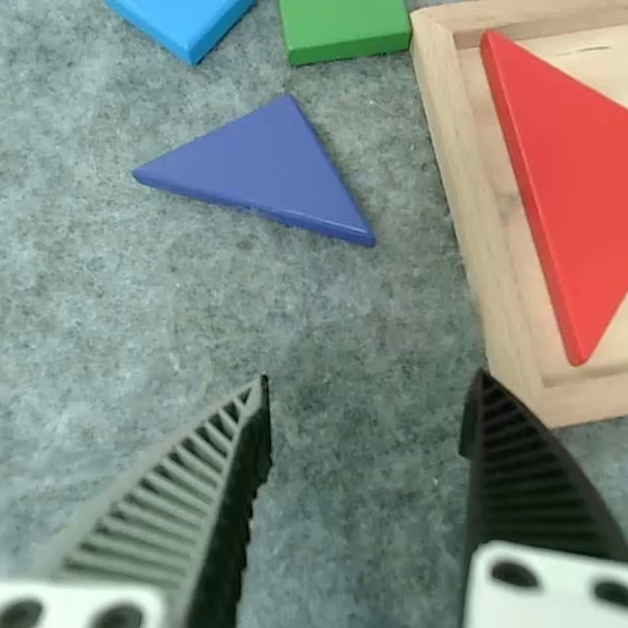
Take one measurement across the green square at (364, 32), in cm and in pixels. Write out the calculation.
Actual size ≈ 2.9 cm
Opposite edges: (284, 32), (410, 32)
Size in the image = 410 − 284 = 126 px
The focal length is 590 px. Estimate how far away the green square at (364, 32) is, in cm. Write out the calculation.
Depth = focal length × actual size ÷ size in the image = 590 × 2.9 ÷ 126 = 13.6 cm
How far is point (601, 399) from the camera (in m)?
0.116
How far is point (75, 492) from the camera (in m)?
0.115
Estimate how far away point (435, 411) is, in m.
0.118
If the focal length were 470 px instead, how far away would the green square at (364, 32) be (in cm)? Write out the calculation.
Depth = focal length × actual size ÷ size in the image = 470 × 2.9 ÷ 126 = 10.8 cm
